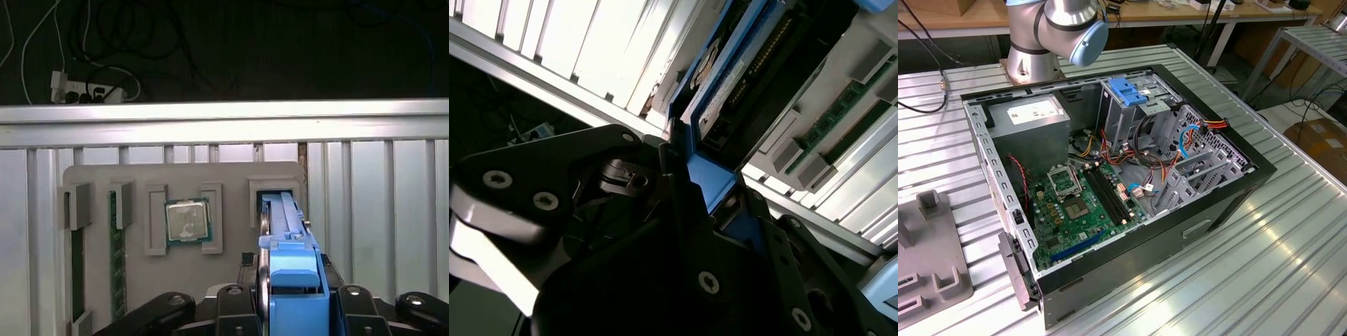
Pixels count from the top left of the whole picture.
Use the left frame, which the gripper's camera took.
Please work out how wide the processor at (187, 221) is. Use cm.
3.6 cm
